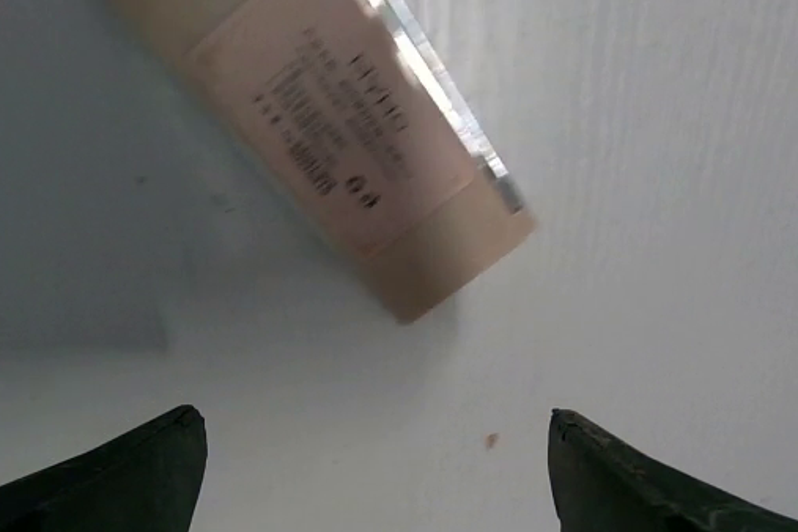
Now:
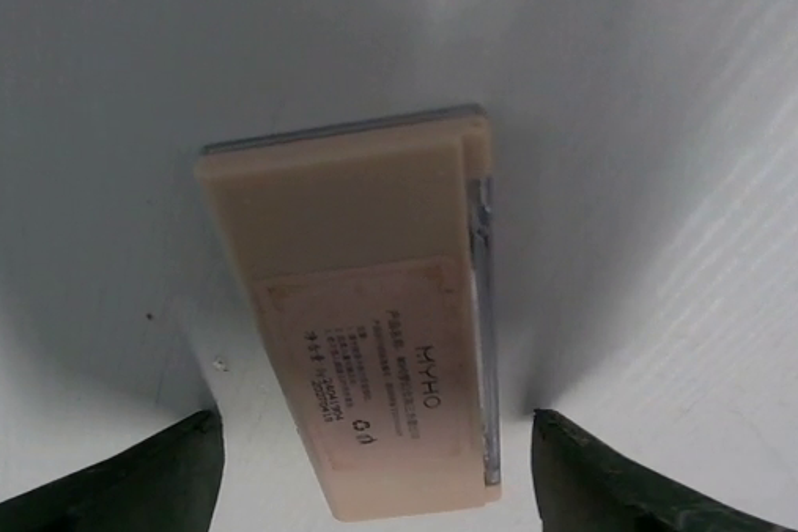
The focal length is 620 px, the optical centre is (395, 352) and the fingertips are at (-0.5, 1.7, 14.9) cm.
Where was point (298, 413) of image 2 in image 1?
[296, 199]
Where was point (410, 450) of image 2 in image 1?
[414, 196]
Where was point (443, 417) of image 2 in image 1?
[419, 137]
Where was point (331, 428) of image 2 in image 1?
[333, 203]
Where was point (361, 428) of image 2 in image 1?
[357, 189]
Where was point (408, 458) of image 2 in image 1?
[419, 207]
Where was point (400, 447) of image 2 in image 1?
[404, 196]
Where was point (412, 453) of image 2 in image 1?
[418, 198]
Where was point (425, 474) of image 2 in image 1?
[446, 220]
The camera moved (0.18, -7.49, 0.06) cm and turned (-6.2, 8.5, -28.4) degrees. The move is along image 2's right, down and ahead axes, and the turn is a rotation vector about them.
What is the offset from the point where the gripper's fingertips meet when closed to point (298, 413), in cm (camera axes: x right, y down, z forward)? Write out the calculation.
Match in image 1: (296, 199)
Lens distortion: small
Corrected for the turn = (296, 199) rotated by (6.2, -8.5, 28.4) degrees = (306, 69)
Disparity in y = 69 - 413 = -344 px
Pixels from centre = 69 - 352 = -283 px
Depth = (focal length * move down - pixels from centre * move ahead) / disparity = (620 * (-7.49) - (-283) * 0.06) / (-344) = (-4643.8 - (-16.98)) / (-344) = -4626.82 / (-344) = 13.5 cm
Right of the camera = (x - centre x) * depth / focal length = (298 - 395) * 13.5 / 620 = -2.1 cm
Down from the camera = (y - centre y) * depth / focal length = (413 - 352) * 13.5 / 620 = 1.3 cm
Offset = (right, down, depth) - fingertips = (-2.1, 1.3, 13.5) - (-0.5, 1.7, 14.9) = (-1.6, -0.4, -1.4) cm
Between the fingers? maybe
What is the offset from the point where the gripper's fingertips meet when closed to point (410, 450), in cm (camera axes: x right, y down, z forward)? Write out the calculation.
Match in image 1: (414, 196)
Lens distortion: small
Corrected for the turn = (414, 196) rotated by (6.2, -8.5, 28.4) degrees = (416, 132)
Disparity in y = 132 - 450 = -318 px
Pixels from centre = 132 - 352 = -220 px
Depth = (focal length * move down - pixels from centre * move ahead) / disparity = (620 * (-7.49) - (-220) * 0.06) / (-318) = (-4643.8 - (-13.2)) / (-318) = -4630.6 / (-318) = 14.6 cm
Right of the camera = (x - centre x) * depth / focal length = (410 - 395) * 14.6 / 620 = 0.4 cm
Down from the camera = (y - centre y) * depth / focal length = (450 - 352) * 14.6 / 620 = 2.3 cm
Offset = (right, down, depth) - fingertips = (0.4, 2.3, 14.6) - (-0.5, 1.7, 14.9) = (0.9, 0.6, -0.3) cm
Between the fingers? yes
